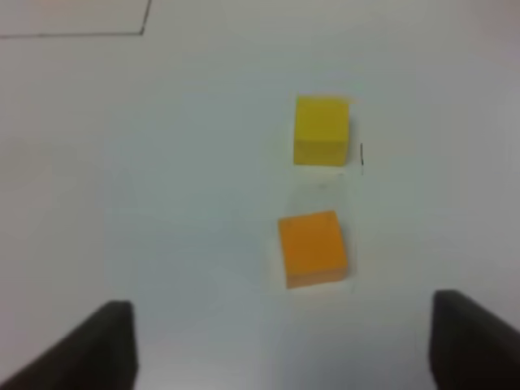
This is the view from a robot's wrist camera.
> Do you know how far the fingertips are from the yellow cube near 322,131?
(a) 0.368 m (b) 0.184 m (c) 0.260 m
c
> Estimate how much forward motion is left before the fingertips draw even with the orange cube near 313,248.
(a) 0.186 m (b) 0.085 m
a
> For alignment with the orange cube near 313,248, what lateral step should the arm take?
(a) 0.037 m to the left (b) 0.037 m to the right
b
